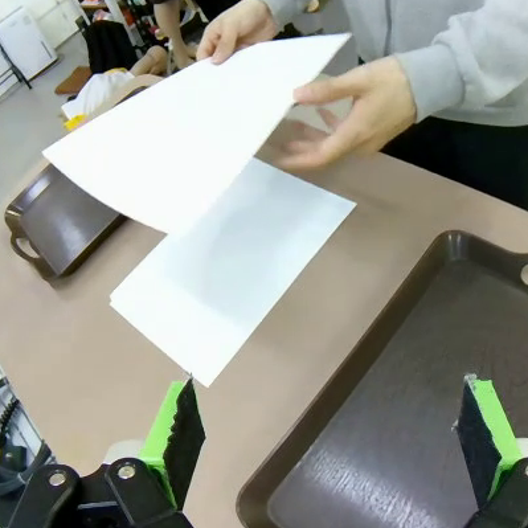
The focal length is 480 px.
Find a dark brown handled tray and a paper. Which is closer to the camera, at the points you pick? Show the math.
Dark brown handled tray: at (368, 471), depth ≈ 42.2 cm
Paper: at (197, 297), depth ≈ 58.7 cm
Compare the depths: 42.2 < 58.7
Closer: dark brown handled tray
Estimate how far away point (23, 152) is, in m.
2.619
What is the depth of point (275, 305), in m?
0.558
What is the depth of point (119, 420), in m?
0.508
